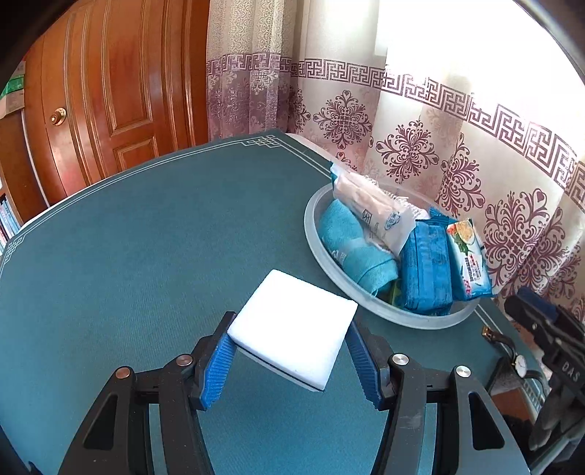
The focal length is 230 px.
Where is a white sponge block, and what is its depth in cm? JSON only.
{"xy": [291, 323], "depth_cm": 10.1}
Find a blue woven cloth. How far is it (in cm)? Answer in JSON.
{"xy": [372, 268], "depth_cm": 18.1}
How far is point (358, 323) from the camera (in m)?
0.103
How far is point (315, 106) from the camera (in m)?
0.415
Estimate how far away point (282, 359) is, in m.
0.091
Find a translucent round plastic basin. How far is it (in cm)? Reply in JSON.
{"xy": [321, 198], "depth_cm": 25.5}
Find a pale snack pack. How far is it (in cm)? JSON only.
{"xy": [470, 277], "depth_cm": 16.6}
